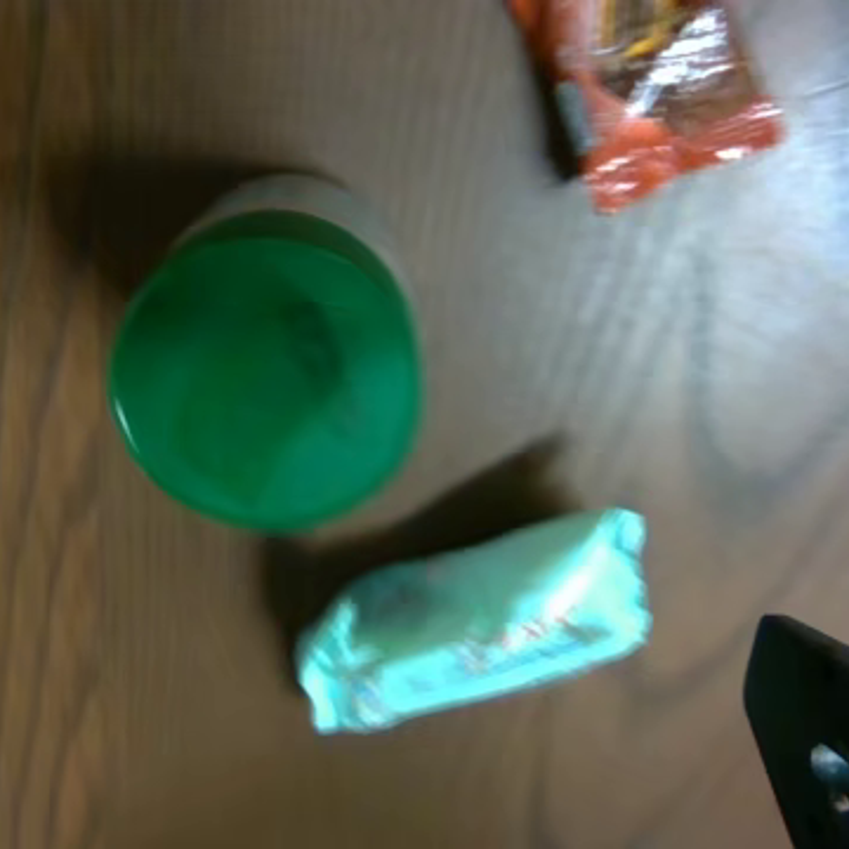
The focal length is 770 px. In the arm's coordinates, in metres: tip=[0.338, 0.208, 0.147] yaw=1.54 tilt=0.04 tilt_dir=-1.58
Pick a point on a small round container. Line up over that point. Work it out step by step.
Small round container: pixel (265, 357)
Going straight down, the gripper lands at: (358, 447)
Gap right in the image: about -0.019 m
Gap up in the image: about 0.019 m
Image right, in the arm's axes = (cos(yaw), sin(yaw)) = (cos(1.54), sin(1.54)) = (0.031, 1.000)
Image up, in the arm's axes = (-sin(yaw), cos(yaw)) = (-1.000, 0.031)
Move = gap right * image right + gap up * image up = -0.019 * (0.031, 1.000) + 0.019 * (-1.000, 0.031) = (-0.020, -0.018) m
Target = tip + move = (0.338, 0.208) + (-0.020, -0.018) = (0.318, 0.190) m
Distance to move = sqrt((-0.020)^2 + (-0.018)^2) = 0.027 m
Lined up before moving (within 0.02 m)? 0.027 >= 0.02, so no
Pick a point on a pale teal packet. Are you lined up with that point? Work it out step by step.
Pale teal packet: pixel (475, 623)
Going straight down, the gripper lands at: (358, 447)
Gap right in the image: about 0.036 m
Gap up in the image: about -0.082 m
Image right, in the arm's axes = (cos(yaw), sin(yaw)) = (cos(1.54), sin(1.54)) = (0.031, 1.000)
Image up, in the arm's axes = (-sin(yaw), cos(yaw)) = (-1.000, 0.031)
Move = gap right * image right + gap up * image up = 0.036 * (0.031, 1.000) + (-0.082) * (-1.000, 0.031) = (0.083, 0.033) m
Target = tip + move = (0.338, 0.208) + (0.083, 0.033) = (0.421, 0.241) m
Distance to move = sqrt(0.083^2 + 0.033^2) = 0.089 m
Lined up (within 0.02 m)? 0.089 >= 0.02, so no
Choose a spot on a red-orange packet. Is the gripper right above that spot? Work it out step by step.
Red-orange packet: pixel (668, 109)
Going straight down, the gripper lands at: (358, 447)
Gap right in the image: about 0.076 m
Gap up in the image: about 0.062 m
Image right, in the arm's axes = (cos(yaw), sin(yaw)) = (cos(1.54), sin(1.54)) = (0.031, 1.000)
Image up, in the arm's axes = (-sin(yaw), cos(yaw)) = (-1.000, 0.031)
Move = gap right * image right + gap up * image up = 0.076 * (0.031, 1.000) + 0.062 * (-1.000, 0.031) = (-0.060, 0.078) m
Target = tip + move = (0.338, 0.208) + (-0.060, 0.078) = (0.278, 0.286) m
Distance to move = sqrt((-0.060)^2 + 0.078^2) = 0.098 m
Lined up (within 0.02 m)? 0.098 >= 0.02, so no
